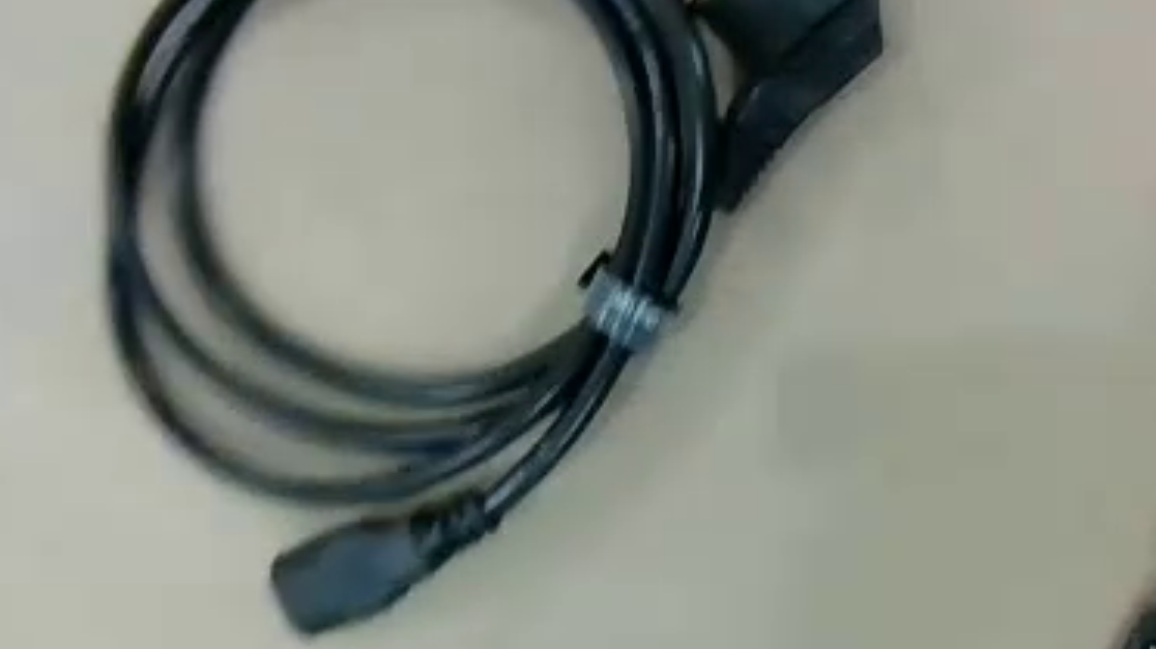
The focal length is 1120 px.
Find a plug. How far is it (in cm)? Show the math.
Pixel: (793, 7)
Opposite edges: (728, 46), (880, 36)
Apparent size = √((880 - 728)² + (46 - 36)²) = 152 px
Physical size ≈ 3.2 cm
Distance from the camera = focal length · physical size / apparent size = 1120 · 3.2 / 152 = 23.6 cm
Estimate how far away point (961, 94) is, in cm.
24.7
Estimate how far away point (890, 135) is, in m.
0.250
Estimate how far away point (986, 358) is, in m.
0.256
